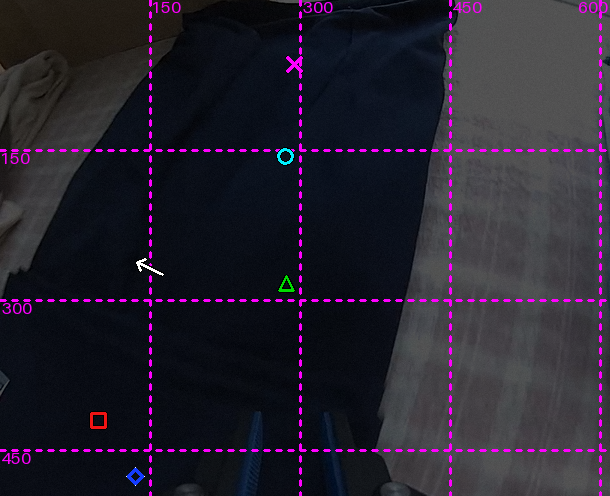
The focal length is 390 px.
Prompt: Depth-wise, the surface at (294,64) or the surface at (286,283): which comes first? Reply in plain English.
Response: Closer: the surface at (286,283)

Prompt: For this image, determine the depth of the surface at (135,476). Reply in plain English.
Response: Its depth is about 159 millimeters.

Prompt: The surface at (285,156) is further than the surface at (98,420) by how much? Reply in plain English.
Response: 53 millimeters more distance.

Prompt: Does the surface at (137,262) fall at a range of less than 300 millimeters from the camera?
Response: Yes

